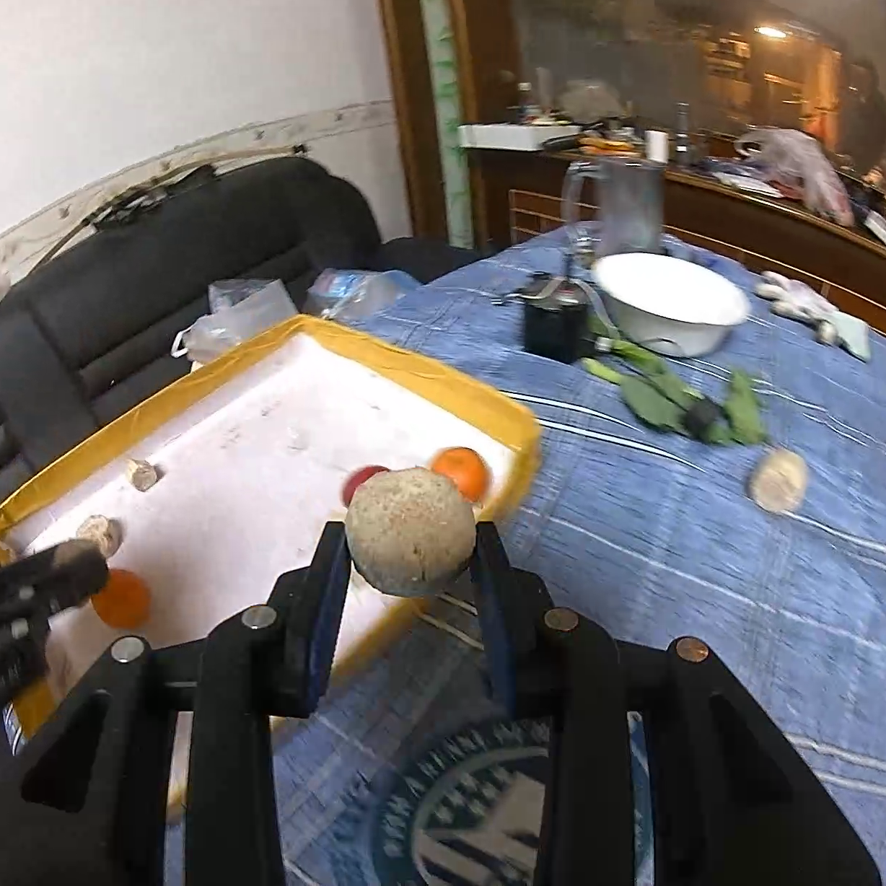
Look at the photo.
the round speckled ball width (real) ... 3.1 cm
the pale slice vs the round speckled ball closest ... the round speckled ball
